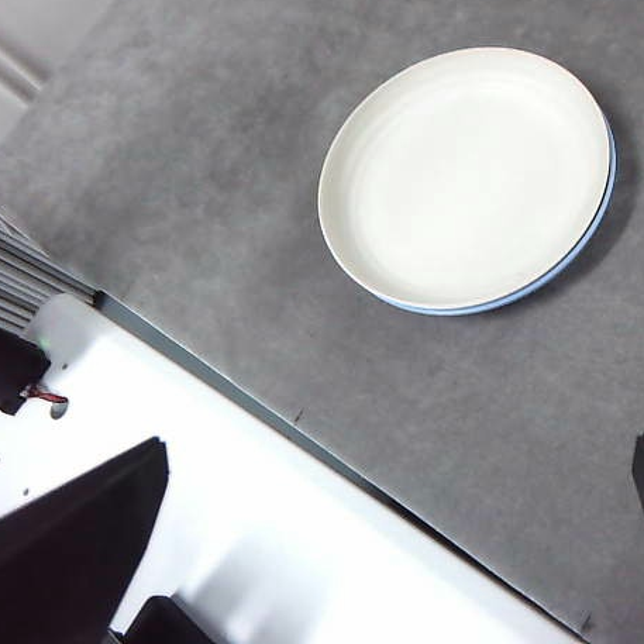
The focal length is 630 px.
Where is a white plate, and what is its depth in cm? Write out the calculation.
Pixel: (468, 175)
Endpoints: (363, 284), (571, 76)
Apparent span = √((571 − 363)² + (284 − 76)²) = 294 px
Real span ≈ 19.7 cm
Distance from the camera = focal length × real span / apparent span = 630 × 19.7 / 294 = 42.2 cm
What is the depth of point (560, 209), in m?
0.42
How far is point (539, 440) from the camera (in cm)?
37.2
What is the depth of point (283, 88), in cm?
58.3
